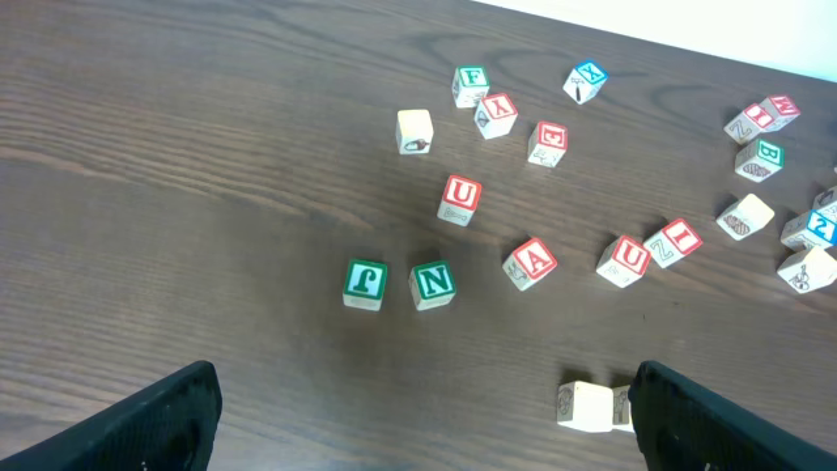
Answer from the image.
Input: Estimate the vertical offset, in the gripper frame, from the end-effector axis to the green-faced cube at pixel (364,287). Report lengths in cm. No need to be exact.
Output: Down by 11 cm
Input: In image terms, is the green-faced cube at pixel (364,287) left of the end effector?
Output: Yes
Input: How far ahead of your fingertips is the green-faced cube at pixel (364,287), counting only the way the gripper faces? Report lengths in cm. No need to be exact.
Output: Approx. 21 cm
